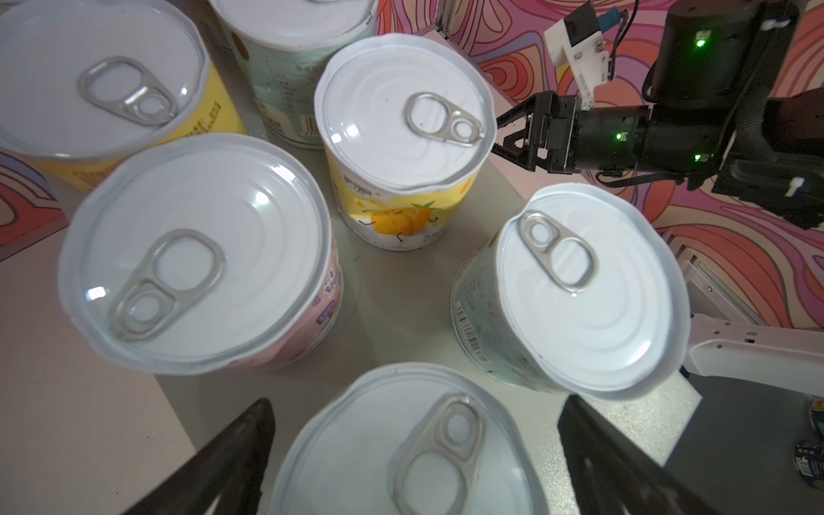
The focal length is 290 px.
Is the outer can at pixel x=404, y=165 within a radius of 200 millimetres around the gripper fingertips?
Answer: yes
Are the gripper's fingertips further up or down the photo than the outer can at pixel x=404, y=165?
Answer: down
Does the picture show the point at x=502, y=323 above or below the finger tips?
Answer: above
